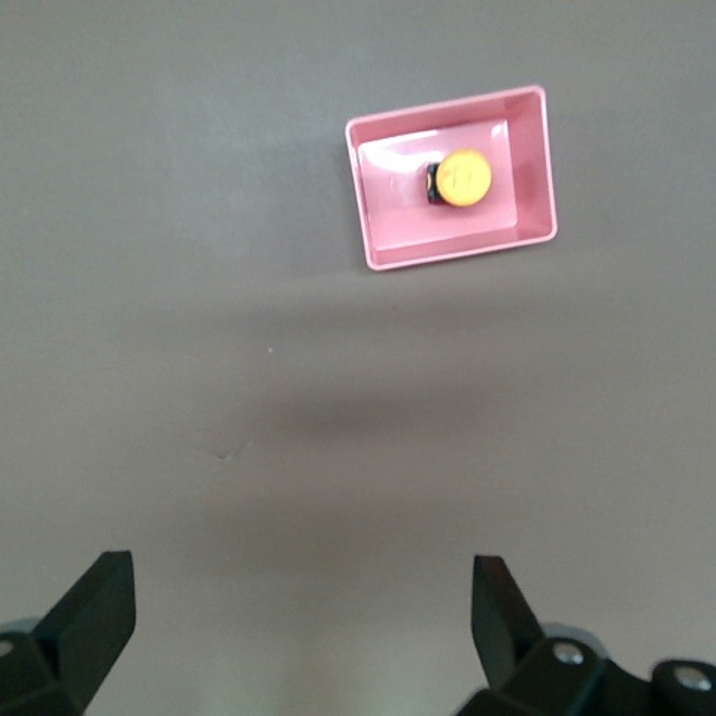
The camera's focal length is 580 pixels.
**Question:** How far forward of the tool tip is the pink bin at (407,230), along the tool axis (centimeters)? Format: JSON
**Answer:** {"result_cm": 34.8}

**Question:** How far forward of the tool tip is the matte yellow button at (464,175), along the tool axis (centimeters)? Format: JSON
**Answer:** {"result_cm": 26.3}

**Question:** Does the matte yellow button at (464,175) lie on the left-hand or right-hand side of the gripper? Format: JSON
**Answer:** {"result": "right"}

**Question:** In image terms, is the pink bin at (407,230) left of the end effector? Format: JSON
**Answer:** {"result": false}

